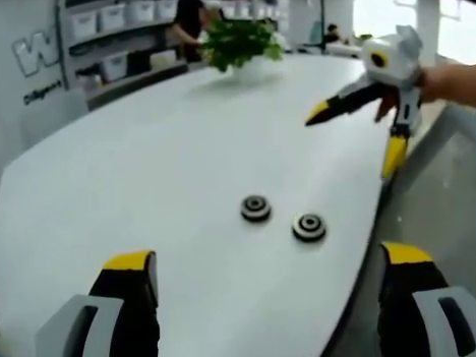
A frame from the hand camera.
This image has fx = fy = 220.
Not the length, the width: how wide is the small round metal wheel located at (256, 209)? 4.0 centimeters
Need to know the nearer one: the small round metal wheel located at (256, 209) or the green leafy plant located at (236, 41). the small round metal wheel
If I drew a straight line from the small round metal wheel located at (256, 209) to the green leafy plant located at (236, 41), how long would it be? 70.6 centimeters
